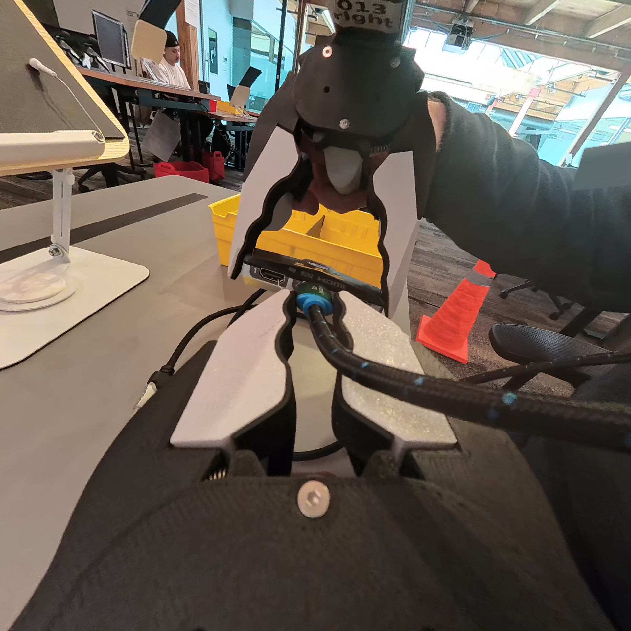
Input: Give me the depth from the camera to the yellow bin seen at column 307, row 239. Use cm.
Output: About 39.2 centimetres.
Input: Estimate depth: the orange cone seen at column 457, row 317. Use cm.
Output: About 143.0 centimetres.
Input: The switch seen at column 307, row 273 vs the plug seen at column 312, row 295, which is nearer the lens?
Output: The plug.
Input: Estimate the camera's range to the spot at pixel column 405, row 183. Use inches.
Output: About 6.4 inches.
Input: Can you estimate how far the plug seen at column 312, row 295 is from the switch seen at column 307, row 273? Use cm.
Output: About 3.5 centimetres.
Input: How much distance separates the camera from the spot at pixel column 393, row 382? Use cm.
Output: About 6.3 centimetres.
